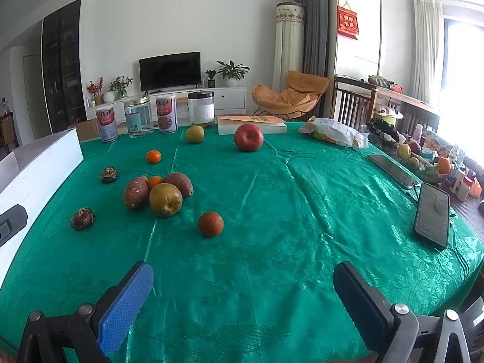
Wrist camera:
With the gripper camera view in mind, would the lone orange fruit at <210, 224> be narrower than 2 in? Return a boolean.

true

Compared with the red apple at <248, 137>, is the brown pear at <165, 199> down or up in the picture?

down

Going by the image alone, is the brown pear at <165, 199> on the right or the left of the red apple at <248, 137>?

left

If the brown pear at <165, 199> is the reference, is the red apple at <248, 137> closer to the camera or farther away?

farther

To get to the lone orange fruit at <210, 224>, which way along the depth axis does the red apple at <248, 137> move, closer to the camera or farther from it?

closer

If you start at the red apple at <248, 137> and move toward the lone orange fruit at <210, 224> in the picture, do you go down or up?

down

